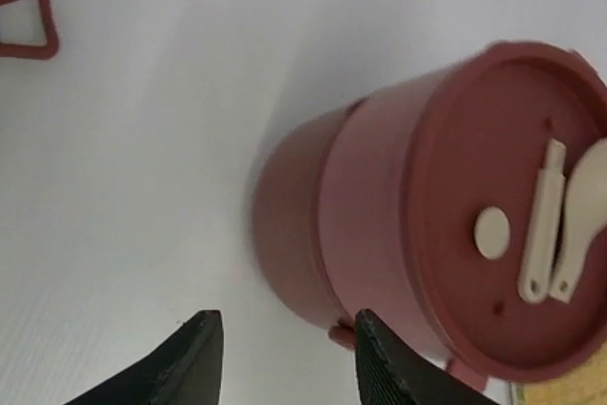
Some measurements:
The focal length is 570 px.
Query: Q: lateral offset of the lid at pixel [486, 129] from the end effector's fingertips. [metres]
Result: Right by 0.083 metres
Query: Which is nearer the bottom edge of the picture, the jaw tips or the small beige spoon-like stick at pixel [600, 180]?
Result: The jaw tips
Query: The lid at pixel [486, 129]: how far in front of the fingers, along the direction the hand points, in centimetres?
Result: 11.1 centimetres
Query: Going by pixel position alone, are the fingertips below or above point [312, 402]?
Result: Above
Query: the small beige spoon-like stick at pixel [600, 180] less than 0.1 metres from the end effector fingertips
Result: No
